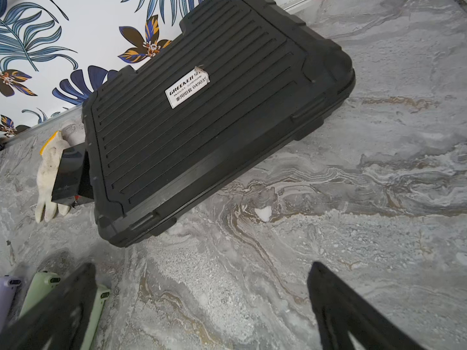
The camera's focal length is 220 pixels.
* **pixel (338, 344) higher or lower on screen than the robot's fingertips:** lower
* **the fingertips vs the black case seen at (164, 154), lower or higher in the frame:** lower
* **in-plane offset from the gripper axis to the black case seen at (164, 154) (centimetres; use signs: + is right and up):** -5.3, -4.1
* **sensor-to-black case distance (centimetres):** 28.5
